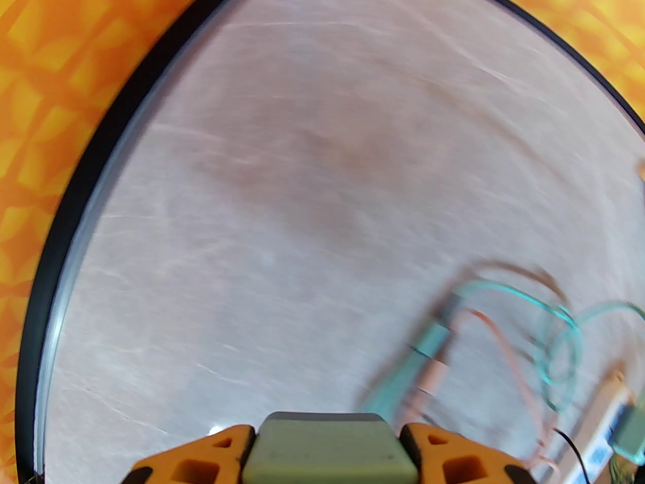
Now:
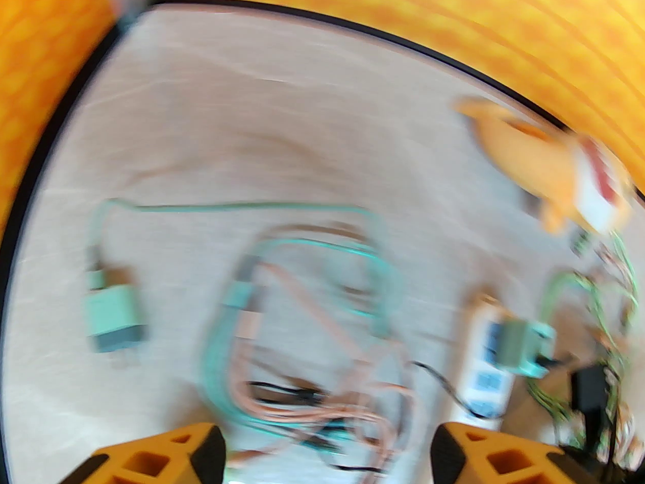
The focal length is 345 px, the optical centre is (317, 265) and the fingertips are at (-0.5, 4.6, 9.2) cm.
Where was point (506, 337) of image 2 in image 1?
[629, 421]
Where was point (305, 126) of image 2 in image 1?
[523, 145]
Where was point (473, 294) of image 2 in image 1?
[611, 369]
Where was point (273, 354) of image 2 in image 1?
[440, 408]
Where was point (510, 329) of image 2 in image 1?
[634, 416]
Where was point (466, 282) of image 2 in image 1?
[610, 356]
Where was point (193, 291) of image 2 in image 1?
[373, 319]
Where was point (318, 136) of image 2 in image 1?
[534, 162]
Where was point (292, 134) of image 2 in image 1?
[510, 149]
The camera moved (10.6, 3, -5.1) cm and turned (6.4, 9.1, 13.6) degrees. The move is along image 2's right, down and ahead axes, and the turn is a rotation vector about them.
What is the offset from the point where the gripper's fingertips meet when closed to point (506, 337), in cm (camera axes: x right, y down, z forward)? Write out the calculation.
Same point in image 1: (629, 421)
Lens distortion: too large to triangulate
Depth by eye ~ 23.3 cm
Right of the camera ~ 14.8 cm
Down from the camera ~ 5.6 cm
Offset = (right, down, depth) - fingertips = (14.8, 5.6, 23.3) - (-0.5, 4.6, 9.2) = (15.3, 1.0, 14.1) cm
Between the fingers? no
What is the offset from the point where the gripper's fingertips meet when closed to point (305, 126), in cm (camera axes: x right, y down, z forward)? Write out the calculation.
Same point in image 1: (523, 145)
Lens distortion: too large to triangulate
Depth by eye ~ 28.5 cm
Right of the camera ~ -1.1 cm
Down from the camera ~ -12.3 cm
Offset = (right, down, depth) - fingertips = (-1.1, -12.3, 28.5) - (-0.5, 4.6, 9.2) = (-0.6, -16.9, 19.3) cm
Between the fingers? no
